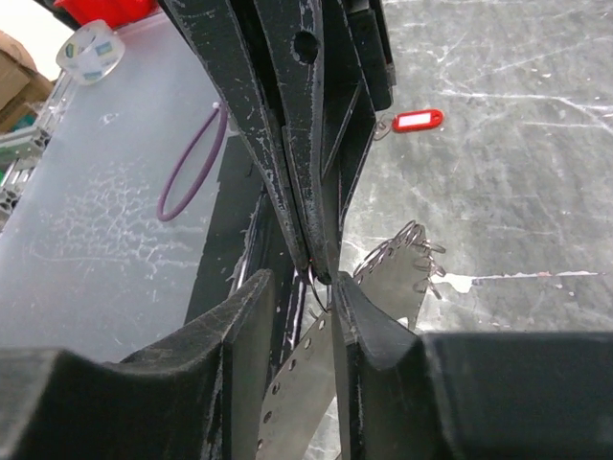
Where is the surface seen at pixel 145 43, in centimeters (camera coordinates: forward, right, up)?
(72.3, -28.0, 32.3)

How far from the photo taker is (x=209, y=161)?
19.27 inches

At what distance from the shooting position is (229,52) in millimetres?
131

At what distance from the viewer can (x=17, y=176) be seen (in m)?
0.682

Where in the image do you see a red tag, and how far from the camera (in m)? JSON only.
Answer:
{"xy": [417, 120], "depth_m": 0.398}

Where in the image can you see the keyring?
(315,290)

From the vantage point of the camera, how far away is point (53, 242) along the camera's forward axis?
55.0cm

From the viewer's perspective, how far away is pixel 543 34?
1.273 feet

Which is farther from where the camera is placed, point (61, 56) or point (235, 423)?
point (61, 56)

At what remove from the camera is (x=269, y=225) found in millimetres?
410

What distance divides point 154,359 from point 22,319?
0.535 m

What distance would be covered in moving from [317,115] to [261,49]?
0.092 ft

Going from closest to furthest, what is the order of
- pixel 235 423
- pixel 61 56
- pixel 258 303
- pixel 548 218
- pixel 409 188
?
pixel 235 423, pixel 258 303, pixel 548 218, pixel 409 188, pixel 61 56

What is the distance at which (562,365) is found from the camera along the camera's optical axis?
32 millimetres

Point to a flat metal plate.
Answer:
(327,365)

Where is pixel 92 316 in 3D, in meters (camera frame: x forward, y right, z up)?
(0.451, -0.229, -0.093)

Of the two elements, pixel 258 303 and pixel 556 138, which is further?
pixel 556 138

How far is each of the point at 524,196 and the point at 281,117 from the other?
257 millimetres

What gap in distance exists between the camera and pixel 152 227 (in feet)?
1.573

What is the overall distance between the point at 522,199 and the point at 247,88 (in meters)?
0.266
